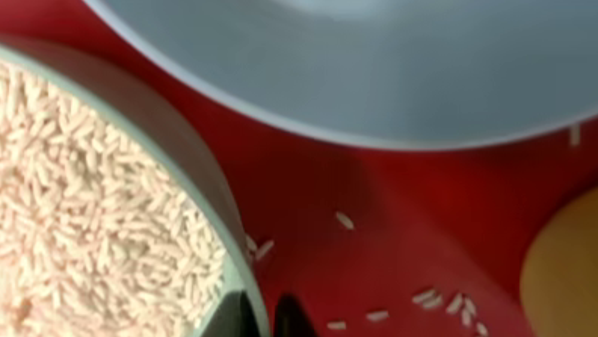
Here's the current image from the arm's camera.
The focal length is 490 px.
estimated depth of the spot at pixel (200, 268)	4.4in
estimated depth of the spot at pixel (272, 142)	4.7in
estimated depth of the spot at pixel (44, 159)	4.1in
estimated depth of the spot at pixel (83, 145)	4.0in
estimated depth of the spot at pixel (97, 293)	4.6in
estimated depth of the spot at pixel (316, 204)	5.1in
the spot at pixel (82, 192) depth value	4.2in
